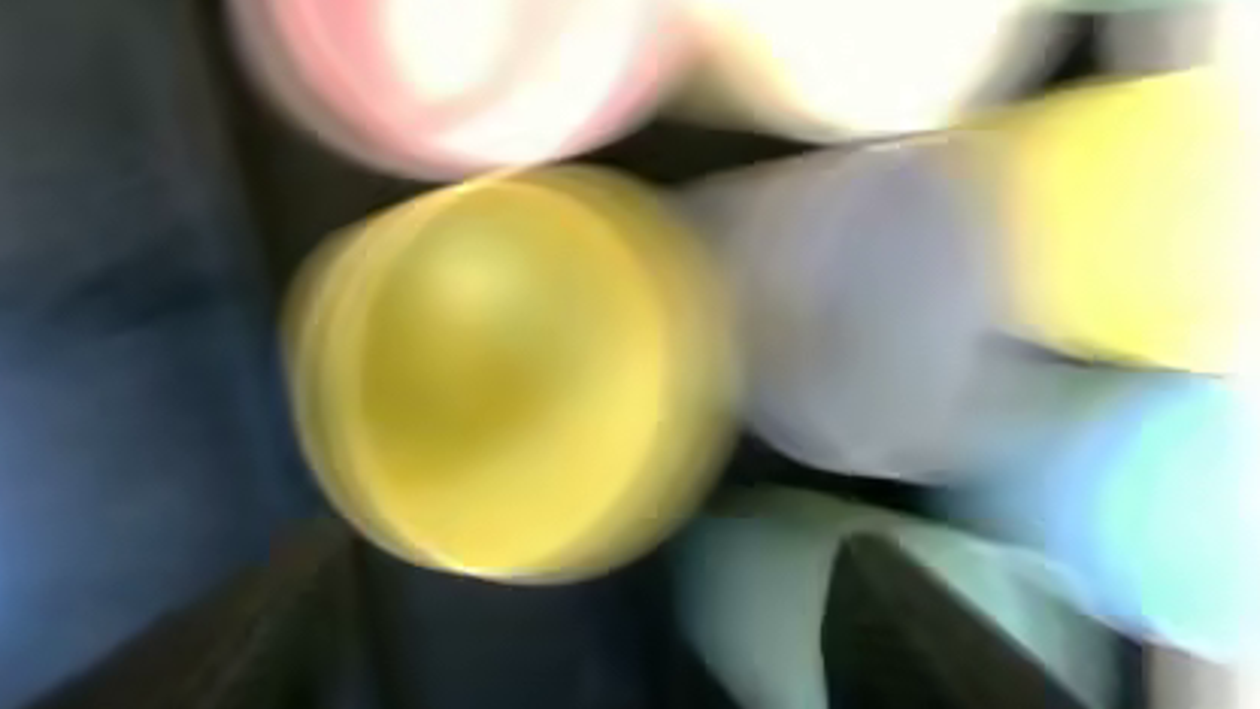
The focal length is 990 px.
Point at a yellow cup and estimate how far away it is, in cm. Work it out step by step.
Pixel: (510, 343)
Endpoints: (483, 179), (543, 581)
Size in pixels = √((543 − 483)² + (581 − 179)²) = 406 px
Physical size ≈ 8.1 cm
Depth = focal length × physical size ÷ size in pixels = 990 × 8.1 ÷ 406 = 19.8 cm
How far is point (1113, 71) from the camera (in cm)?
32.1
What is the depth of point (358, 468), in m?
0.185
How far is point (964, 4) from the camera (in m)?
0.239
